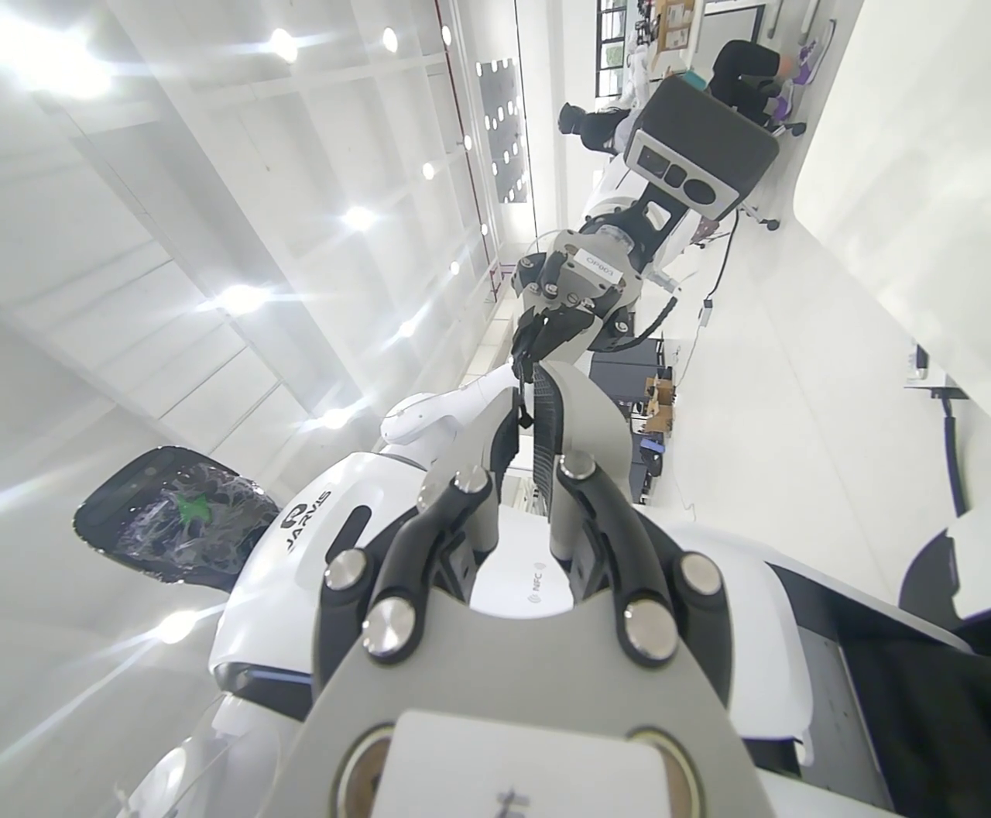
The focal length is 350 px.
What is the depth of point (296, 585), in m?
0.342
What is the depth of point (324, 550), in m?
0.374
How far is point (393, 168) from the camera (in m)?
5.100
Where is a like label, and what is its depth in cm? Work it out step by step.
Position in the image: (526, 763)
Edges: (385, 765), (666, 765)
Apparent span = 666 - 385 = 281 px
Actual span ≈ 4.1 cm
Distance = focal length × actual span / apparent span = 350 × 4.1 / 281 = 5.1 cm
